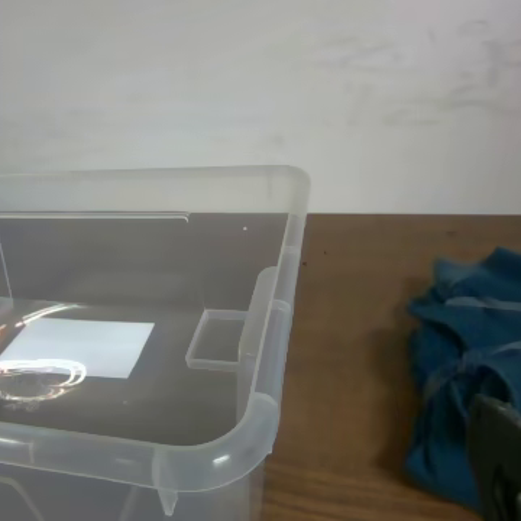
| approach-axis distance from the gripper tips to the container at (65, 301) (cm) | 33.8 |
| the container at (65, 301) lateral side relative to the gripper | left |
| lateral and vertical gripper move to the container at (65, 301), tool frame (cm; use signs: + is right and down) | [-14.1, 16.4] |
